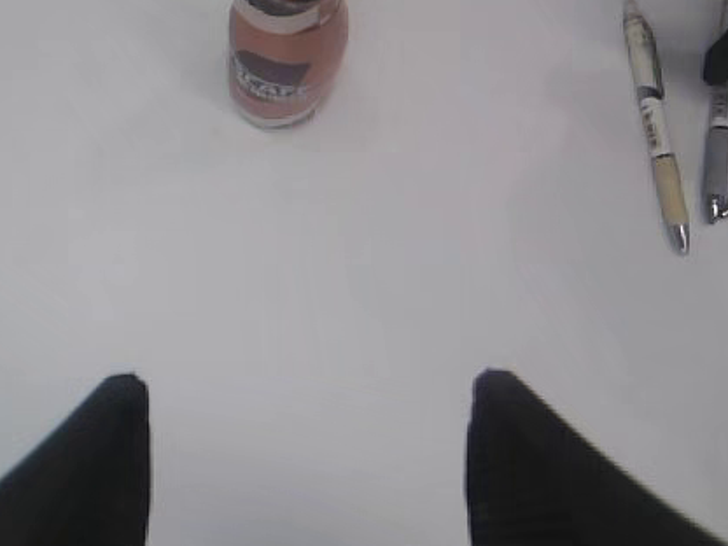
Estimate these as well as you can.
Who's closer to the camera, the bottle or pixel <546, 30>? the bottle
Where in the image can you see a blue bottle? can't see any blue bottle
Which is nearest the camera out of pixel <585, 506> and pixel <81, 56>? pixel <585, 506>
